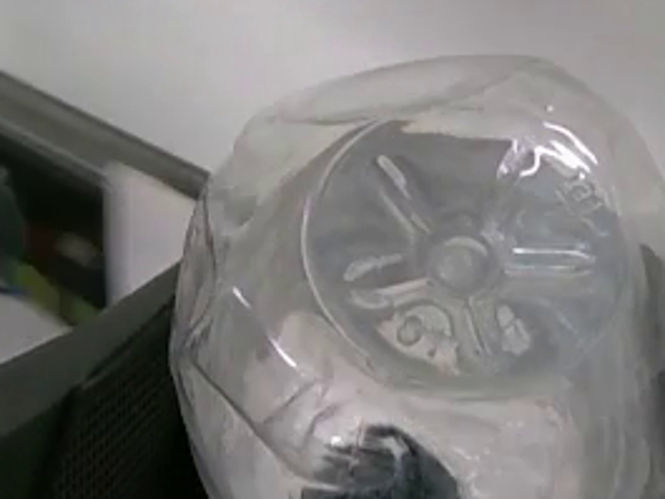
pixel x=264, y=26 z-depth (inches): 16
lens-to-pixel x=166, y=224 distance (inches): 19
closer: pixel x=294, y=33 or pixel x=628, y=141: pixel x=628, y=141
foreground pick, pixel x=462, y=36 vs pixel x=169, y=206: pixel x=462, y=36
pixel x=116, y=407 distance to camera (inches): 4
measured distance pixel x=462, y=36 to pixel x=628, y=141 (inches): 3
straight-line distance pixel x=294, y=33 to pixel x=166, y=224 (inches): 5
